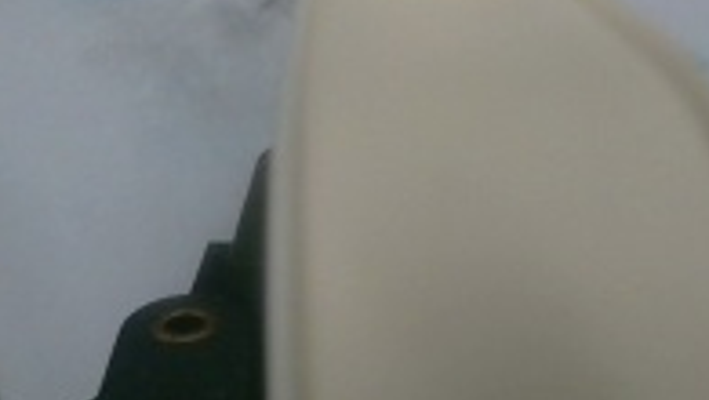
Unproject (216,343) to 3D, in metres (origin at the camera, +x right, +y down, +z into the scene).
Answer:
(-0.013, 0.013, 0.073)

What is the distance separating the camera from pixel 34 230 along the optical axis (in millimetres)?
230

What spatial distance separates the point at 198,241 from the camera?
0.728ft

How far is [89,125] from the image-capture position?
25.7cm

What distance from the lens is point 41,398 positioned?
19.6 cm

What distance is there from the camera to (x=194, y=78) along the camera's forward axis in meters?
0.267

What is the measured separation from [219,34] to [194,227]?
0.087 meters

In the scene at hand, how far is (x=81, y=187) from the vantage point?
240 mm

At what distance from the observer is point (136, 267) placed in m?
0.218

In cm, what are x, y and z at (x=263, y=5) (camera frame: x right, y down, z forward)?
(-3.3, -7.2, 29.0)

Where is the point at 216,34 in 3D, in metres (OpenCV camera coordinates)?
(-0.049, -0.059, 0.282)

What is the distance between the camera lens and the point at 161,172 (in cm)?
24.0

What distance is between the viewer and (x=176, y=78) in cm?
26.8

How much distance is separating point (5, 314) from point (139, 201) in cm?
4.8
